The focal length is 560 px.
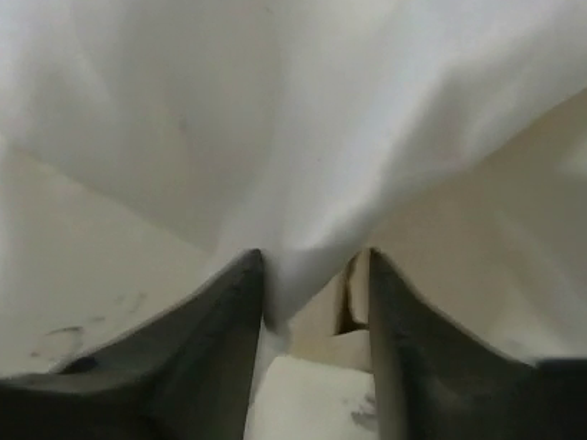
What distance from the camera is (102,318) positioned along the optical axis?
0.508 feet

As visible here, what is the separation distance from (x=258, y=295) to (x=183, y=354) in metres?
0.039

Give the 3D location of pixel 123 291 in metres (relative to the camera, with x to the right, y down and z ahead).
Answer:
(-0.046, 0.019, 0.157)

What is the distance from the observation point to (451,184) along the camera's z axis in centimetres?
13.3

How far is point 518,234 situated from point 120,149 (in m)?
0.100

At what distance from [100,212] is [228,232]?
34mm

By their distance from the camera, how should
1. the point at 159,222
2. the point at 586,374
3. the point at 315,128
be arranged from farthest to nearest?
the point at 159,222, the point at 315,128, the point at 586,374

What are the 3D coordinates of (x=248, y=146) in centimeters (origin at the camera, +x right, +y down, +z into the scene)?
(-1.2, -1.9, 14.8)

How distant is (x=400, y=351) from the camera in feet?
0.275

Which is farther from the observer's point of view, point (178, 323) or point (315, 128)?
point (315, 128)

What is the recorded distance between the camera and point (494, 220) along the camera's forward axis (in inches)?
5.14

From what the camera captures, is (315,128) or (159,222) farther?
(159,222)

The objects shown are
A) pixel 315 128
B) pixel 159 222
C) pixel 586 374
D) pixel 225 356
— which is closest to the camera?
pixel 586 374

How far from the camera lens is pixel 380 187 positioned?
0.111 meters

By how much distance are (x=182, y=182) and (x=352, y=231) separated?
5.6cm

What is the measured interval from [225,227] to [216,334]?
6.8 centimetres

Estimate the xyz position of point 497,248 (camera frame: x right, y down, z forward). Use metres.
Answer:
(0.050, 0.007, 0.134)

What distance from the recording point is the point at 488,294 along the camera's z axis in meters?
0.140

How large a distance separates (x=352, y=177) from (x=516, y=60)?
0.128 feet

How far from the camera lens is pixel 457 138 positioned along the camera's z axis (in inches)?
4.08

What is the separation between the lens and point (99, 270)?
15.4 cm

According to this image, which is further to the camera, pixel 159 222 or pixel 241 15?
pixel 159 222

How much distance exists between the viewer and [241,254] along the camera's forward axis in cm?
14.5
